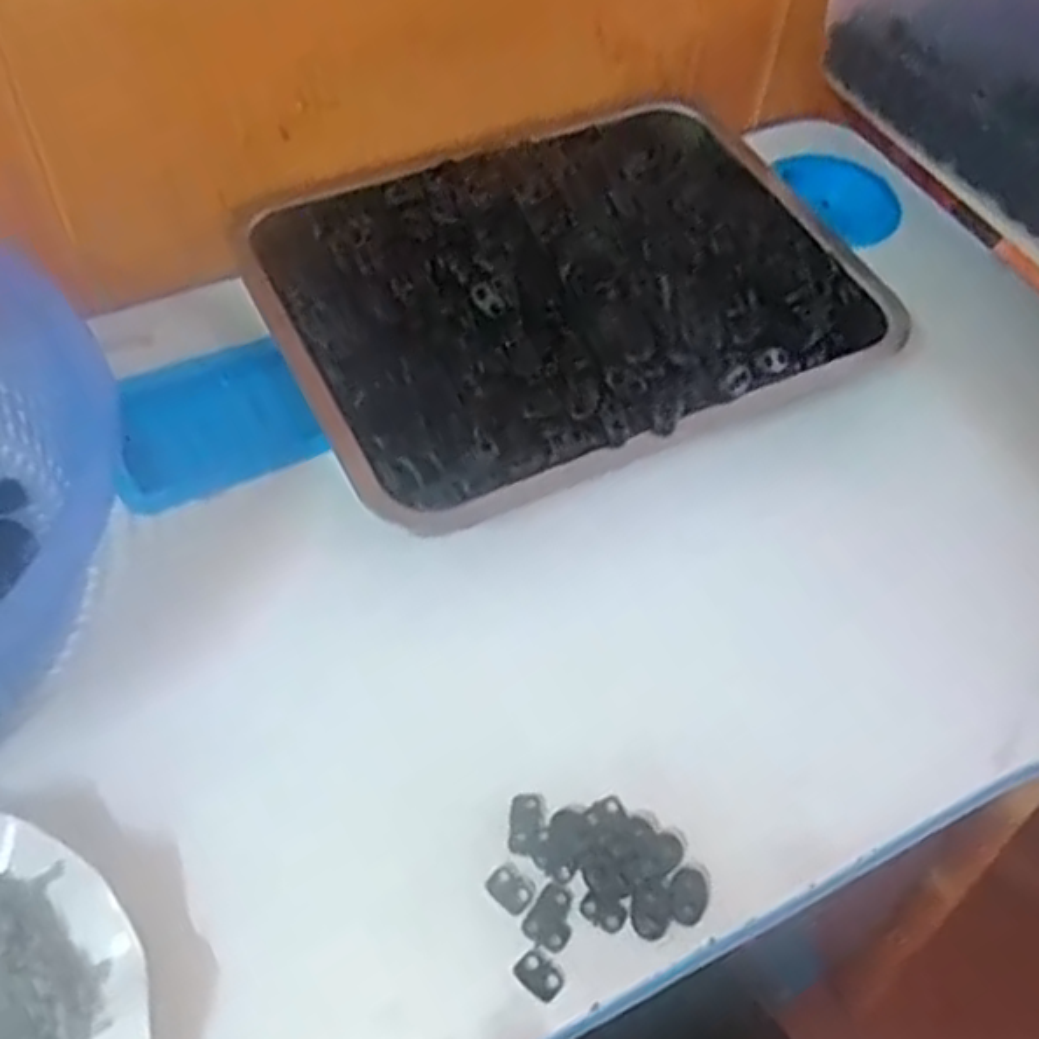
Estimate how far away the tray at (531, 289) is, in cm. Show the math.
Endpoints: (301, 393), (800, 202)
Actual span ≈ 28.3 cm
Apparent span = √((800 - 301)² + (393 - 202)²) = 534 px
Focal length ≈ 1050 px
Distance from the camera = focal length · actual span / apparent span = 1050 · 28.3 / 534 = 55.6 cm
